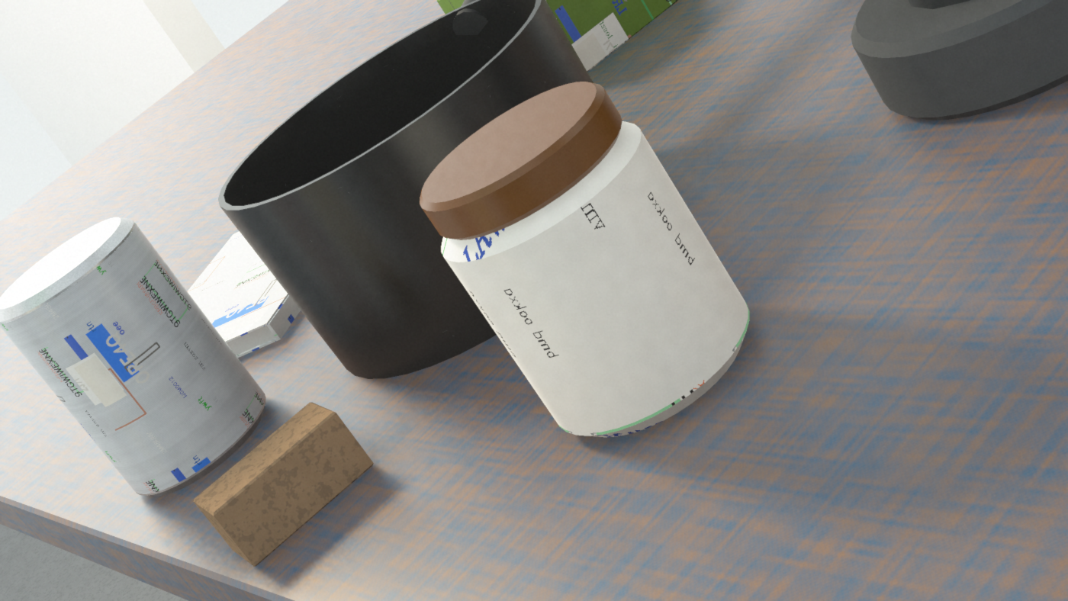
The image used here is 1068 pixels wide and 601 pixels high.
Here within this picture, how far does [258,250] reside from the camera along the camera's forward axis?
709 mm

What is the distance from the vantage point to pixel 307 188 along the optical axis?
65.8 centimetres

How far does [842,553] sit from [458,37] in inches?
16.94

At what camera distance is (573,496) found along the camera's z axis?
531 millimetres

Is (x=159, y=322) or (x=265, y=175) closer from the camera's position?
(x=159, y=322)

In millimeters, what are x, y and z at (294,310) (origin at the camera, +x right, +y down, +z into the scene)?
(-125, 5, 859)

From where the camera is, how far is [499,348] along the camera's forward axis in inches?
26.34

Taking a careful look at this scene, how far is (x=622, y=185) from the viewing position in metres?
0.513

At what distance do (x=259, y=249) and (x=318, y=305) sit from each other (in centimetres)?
3.5

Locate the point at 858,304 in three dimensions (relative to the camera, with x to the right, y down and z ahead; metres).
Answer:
(0.105, 0.001, 0.532)

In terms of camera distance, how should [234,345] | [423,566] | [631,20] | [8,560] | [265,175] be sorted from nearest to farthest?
[423,566], [265,175], [234,345], [631,20], [8,560]

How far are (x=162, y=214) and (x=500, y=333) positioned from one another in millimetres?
779

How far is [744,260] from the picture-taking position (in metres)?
0.609

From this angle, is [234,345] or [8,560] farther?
[8,560]

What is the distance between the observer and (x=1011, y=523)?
0.398 meters

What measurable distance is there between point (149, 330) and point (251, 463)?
0.110 meters

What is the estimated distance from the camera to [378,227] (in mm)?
662

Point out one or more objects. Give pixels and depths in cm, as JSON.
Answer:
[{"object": "jar", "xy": [587, 262], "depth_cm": 51.1}, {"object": "box", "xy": [284, 482], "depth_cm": 62.5}]
